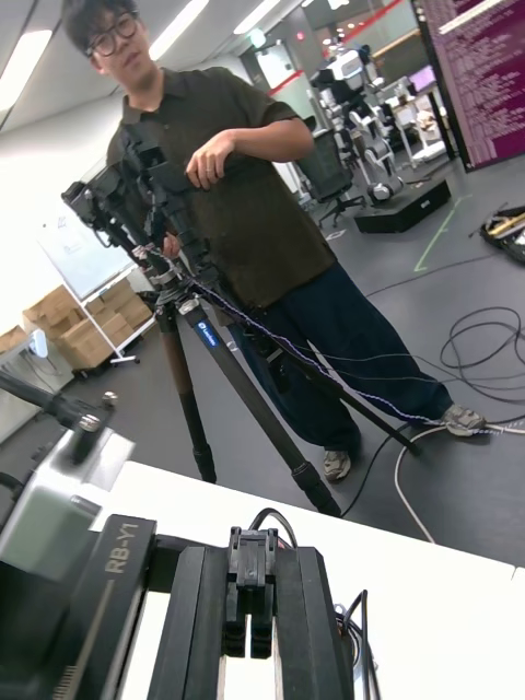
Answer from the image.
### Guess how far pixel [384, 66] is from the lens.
Close to 4.145 meters.

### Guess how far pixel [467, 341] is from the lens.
Close to 1.969 meters.

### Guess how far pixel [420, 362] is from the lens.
Close to 2.026 meters.

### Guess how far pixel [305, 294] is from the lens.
Close to 1.227 meters.

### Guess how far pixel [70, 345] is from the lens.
Close to 4.595 meters.

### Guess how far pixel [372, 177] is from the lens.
Close to 4.068 meters.

